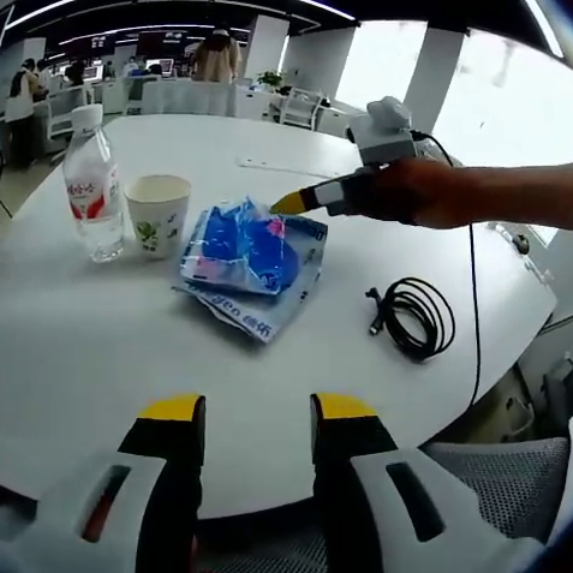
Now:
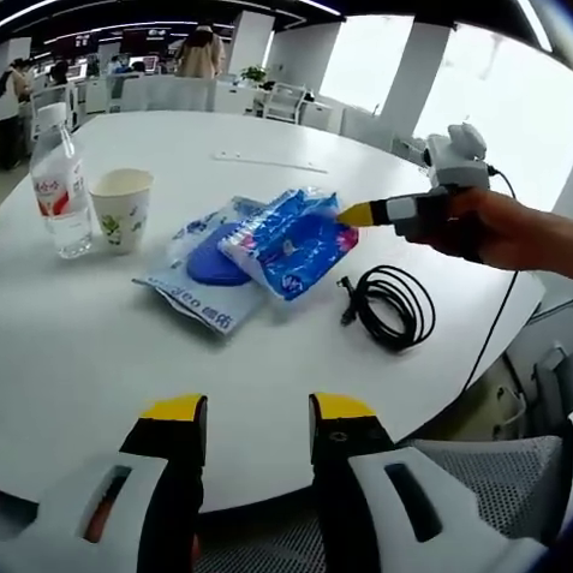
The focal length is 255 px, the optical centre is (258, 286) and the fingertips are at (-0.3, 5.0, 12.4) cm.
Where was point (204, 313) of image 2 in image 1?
[245, 322]
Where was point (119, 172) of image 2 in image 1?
[155, 178]
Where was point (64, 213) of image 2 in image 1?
[98, 217]
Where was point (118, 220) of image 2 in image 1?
[155, 226]
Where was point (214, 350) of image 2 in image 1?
[253, 358]
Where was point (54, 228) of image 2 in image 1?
[87, 232]
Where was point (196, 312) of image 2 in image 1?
[237, 321]
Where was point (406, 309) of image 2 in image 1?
[428, 319]
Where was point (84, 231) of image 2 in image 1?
[118, 235]
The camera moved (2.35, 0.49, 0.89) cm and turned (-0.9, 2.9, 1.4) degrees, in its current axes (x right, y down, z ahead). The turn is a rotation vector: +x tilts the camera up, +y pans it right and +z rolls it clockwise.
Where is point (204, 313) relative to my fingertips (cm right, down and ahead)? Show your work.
Match in image 1: (245, 322)
Lens distortion: small
Corrected for the turn = (245, 322) rotated by (0.9, -2.9, -1.4) degrees = (233, 319)
Parallax in x = 233 - 204 = 29 px
Pixels from centre = 233 - 258 = -25 px
Depth = (focal length · move right - pixels from centre · move ahead) / parallax = (255 · 2.35 - (-25) · 0.89) / 29 = (599.25 - (-22.25)) / 29 = 621.5 / 29 = 21.4 cm
Right of the camera ≈ -4.7 cm
Down from the camera ≈ 2.3 cm
From the fingertips = (right, down, depth) - fingertips = (-4.7, 2.3, 21.4) - (-0.3, 5.0, 12.4) = (-4.4, -2.7, 9.0) cm
Between the fingers? no
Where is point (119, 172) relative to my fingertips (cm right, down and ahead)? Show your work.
Match in image 1: (155, 178)
Lens distortion: too large to triangulate
Depth ≈ 23.5 cm
Right of the camera ≈ -15.7 cm
Down from the camera ≈ -12.8 cm
From the fingertips = (right, down, depth) - fingertips = (-15.7, -12.8, 23.5) - (-0.3, 5.0, 12.4) = (-15.4, -17.8, 11.1) cm
Between the fingers? no
